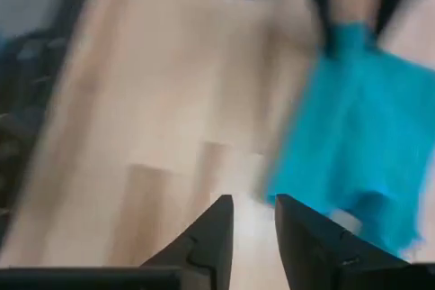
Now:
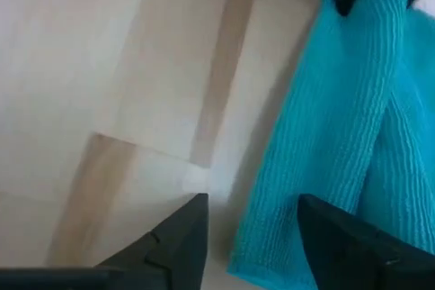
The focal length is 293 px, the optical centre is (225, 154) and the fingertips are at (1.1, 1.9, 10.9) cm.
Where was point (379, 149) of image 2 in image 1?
[353, 142]
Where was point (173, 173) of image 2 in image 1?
[243, 159]
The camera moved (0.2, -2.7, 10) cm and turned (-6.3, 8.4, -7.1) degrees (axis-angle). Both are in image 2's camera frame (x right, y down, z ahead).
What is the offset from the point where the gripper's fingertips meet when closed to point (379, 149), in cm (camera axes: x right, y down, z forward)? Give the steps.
In image 1: (353, 142)
Lens distortion: small
Corrected for the turn = (353, 142) rotated by (6.3, -8.4, 7.1) degrees = (308, 124)
Disparity in x = 308 - 379 = -71 px
Pixels from centre = 308 - 225 = 83 px
Depth = (focal length * move right - pixels from centre * move ahead) / disparity = (293 * 0.2 - 83 * 10) / (-71) = (58.6 - 830) / (-71) = -771.4 / (-71) = 10.9 cm
Right of the camera = (x - centre x) * depth / focal length = (379 - 225) * 10.9 / 293 = 5.7 cm
Down from the camera = (y - centre y) * depth / focal length = (149 - 154) * 10.9 / 293 = -0.2 cm
Offset = (right, down, depth) - fingertips = (5.7, -0.2, 10.9) - (1.1, 1.9, 10.9) = (4.6, -2.1, 0.0) cm
Would the fingertips close on that exact spot? no
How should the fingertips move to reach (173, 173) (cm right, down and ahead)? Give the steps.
In image 1: (243, 159)
Lens distortion: small
Corrected for the turn = (243, 159) rotated by (6.3, -8.4, 7.1) degrees = (201, 126)
Disparity in y = 126 - 173 = -47 px
Pixels from centre = 126 - 154 = -28 px
Depth = (focal length * move down - pixels from centre * move ahead) / disparity = (293 * (-2.7) - (-28) * 10) / (-47) = (-791.1 - (-280)) / (-47) = -511.1 / (-47) = 10.9 cm
Right of the camera = (x - centre x) * depth / focal length = (173 - 225) * 10.9 / 293 = -1.9 cm
Down from the camera = (y - centre y) * depth / focal length = (173 - 154) * 10.9 / 293 = 0.7 cm
Offset = (right, down, depth) - fingertips = (-1.9, 0.7, 10.9) - (1.1, 1.9, 10.9) = (-3.0, -1.2, 0.0) cm
Would the fingertips close on that exact spot? maybe
